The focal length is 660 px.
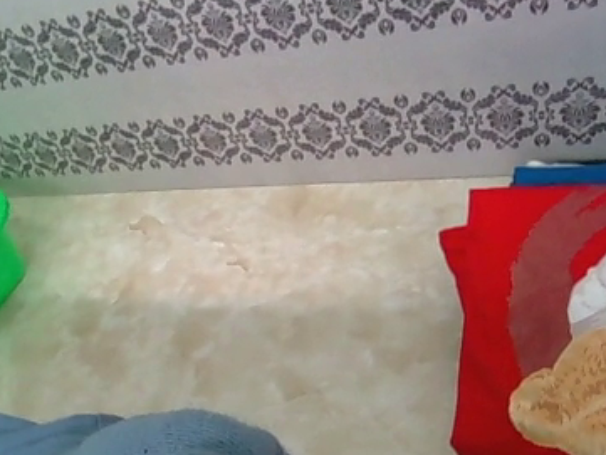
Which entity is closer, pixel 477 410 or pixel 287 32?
pixel 477 410

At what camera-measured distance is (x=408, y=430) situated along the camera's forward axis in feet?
1.666

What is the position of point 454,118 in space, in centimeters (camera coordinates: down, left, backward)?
(-9.9, -13.7, -62.7)

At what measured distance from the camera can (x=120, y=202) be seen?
813mm

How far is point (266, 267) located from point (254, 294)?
0.112 ft

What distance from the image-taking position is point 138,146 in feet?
2.482

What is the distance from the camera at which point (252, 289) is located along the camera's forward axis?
2.140ft

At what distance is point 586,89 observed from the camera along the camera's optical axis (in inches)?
22.64

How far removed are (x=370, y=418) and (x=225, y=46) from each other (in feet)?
1.182

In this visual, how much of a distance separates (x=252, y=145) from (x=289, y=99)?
7.8 centimetres

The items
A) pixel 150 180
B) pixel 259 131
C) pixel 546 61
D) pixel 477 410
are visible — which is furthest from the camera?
pixel 150 180

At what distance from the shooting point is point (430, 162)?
2.206ft

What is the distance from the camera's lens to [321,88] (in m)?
0.637

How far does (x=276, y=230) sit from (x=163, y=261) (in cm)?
13.0

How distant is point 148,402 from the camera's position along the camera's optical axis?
1.944 feet

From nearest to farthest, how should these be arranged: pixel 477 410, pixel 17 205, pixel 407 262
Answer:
pixel 477 410 → pixel 407 262 → pixel 17 205

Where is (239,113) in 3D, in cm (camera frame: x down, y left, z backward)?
(-11.6, 6.7, -68.4)

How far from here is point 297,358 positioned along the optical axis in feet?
1.909

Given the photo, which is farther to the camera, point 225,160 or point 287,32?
point 225,160

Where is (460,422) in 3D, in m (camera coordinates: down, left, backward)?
(0.136, -0.109, -0.460)

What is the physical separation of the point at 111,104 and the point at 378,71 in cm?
29.5

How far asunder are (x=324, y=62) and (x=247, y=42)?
0.240ft

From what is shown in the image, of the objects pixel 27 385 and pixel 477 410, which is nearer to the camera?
pixel 477 410
